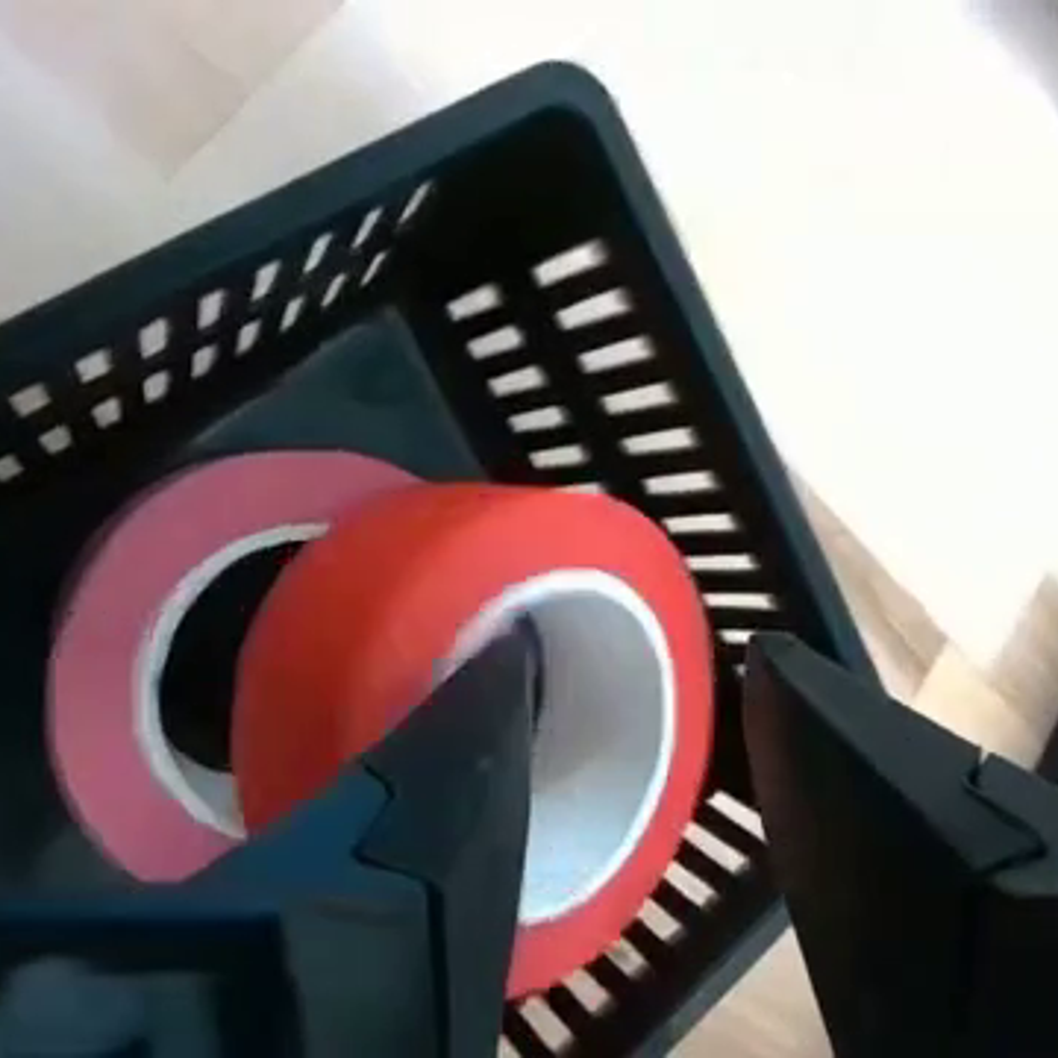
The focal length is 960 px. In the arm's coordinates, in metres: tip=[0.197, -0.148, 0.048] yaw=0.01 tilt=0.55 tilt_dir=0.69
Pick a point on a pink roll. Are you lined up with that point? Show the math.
Pink roll: at (148, 692)
Where the gripper would land: (608, 672)
Gap right in the picture ≈ -0.053 m
Gap up in the picture ≈ -0.001 m
Picture right, in the arm's axes = (cos(yaw), sin(yaw)) = (cos(0.01), sin(0.01)) = (1.000, 0.010)
Picture up, in the arm's axes = (-sin(yaw), cos(yaw)) = (-0.010, 1.000)
Move = gap right × picture right + gap up × picture up = -0.053 × (1.000, 0.010) + (-0.001) × (-0.010, 1.000) = (-0.053, -0.002) m
New position = tip + move = (0.197, -0.148) + (-0.053, -0.002) = (0.144, -0.150) m
Distance to move = √((-0.053)² + (-0.002)²) = 0.053 m
Lined up (within 0.02 m)? 0.053 ≥ 0.02, so no
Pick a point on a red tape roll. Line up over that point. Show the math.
Red tape roll: at (518, 589)
Where the gripper would land: (608, 672)
Gap right in the picture ≈ -0.014 m
Gap up in the picture ≈ 0.011 m
Picture right, in the arm's axes = (cos(yaw), sin(yaw)) = (cos(0.01), sin(0.01)) = (1.000, 0.010)
Picture up, in the arm's axes = (-sin(yaw), cos(yaw)) = (-0.010, 1.000)
Move = gap right × picture right + gap up × picture up = -0.014 × (1.000, 0.010) + 0.011 × (-0.010, 1.000) = (-0.014, 0.011) m
New position = tip + move = (0.197, -0.148) + (-0.014, 0.011) = (0.183, -0.137) m
Distance to move = √((-0.014)² + 0.011²) = 0.018 m
Lined up to begin with (within 0.02 m)? 0.018 < 0.02, so yes
